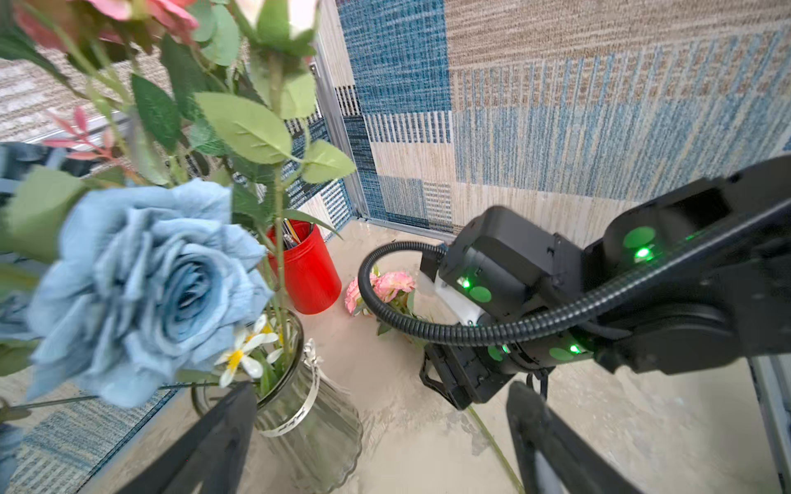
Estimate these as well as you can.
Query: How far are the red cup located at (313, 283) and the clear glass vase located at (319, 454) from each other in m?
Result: 0.265 m
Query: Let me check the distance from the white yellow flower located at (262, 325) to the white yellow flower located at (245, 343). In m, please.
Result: 0.015 m
